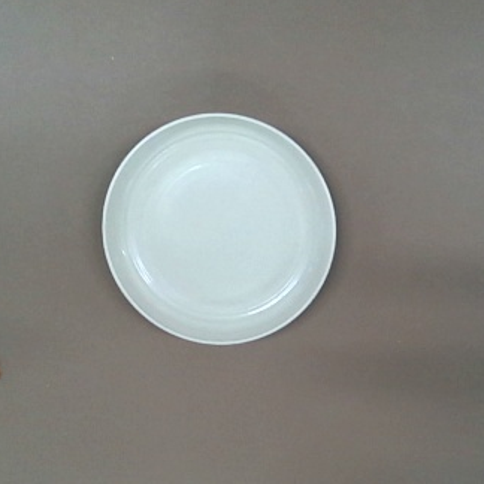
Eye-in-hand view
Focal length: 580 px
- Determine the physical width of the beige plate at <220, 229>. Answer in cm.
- 20.0 centimetres
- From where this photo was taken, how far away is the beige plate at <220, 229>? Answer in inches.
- 20.1 inches
